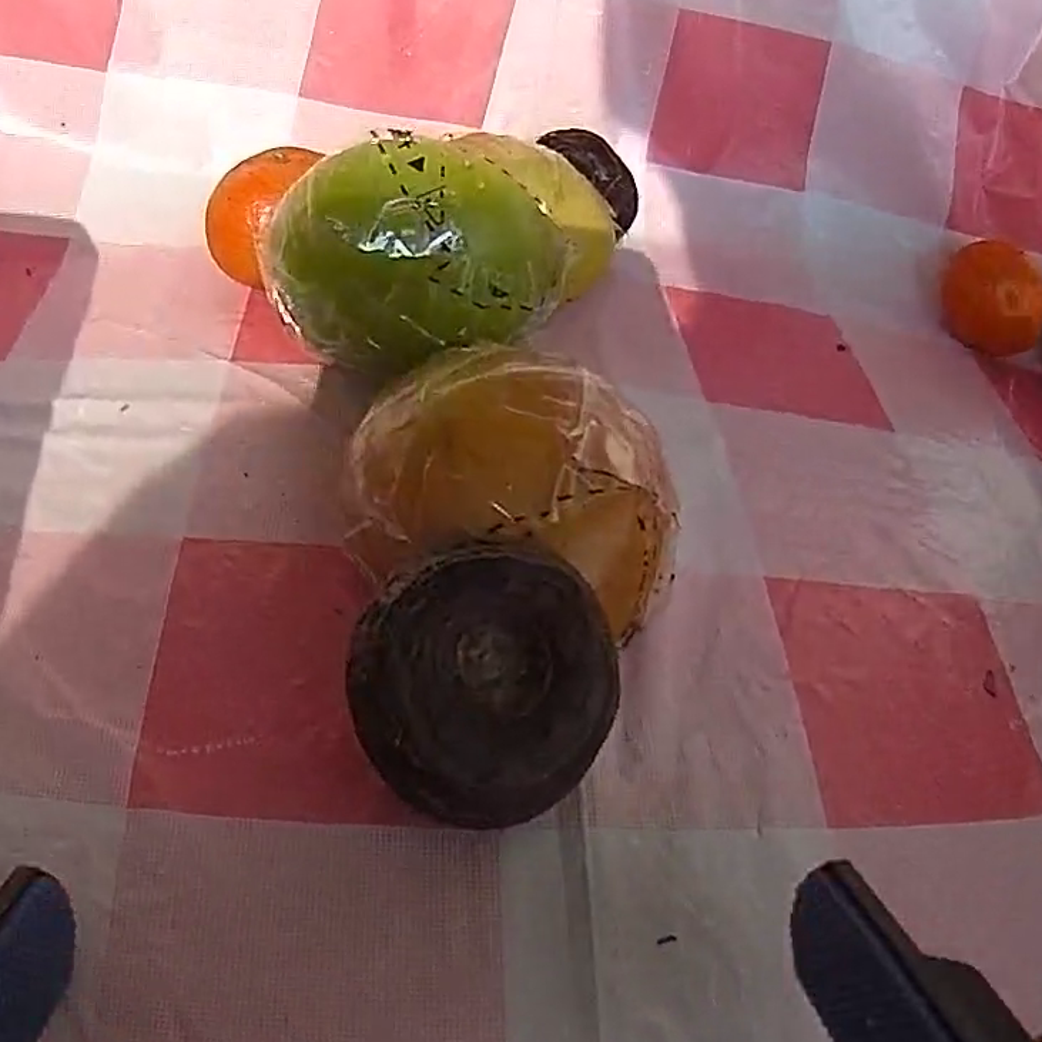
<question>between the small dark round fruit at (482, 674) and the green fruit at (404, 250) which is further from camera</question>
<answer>green fruit</answer>
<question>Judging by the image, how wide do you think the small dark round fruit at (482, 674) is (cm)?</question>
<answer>3.8</answer>
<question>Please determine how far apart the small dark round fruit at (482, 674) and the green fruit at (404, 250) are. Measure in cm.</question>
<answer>8.3</answer>
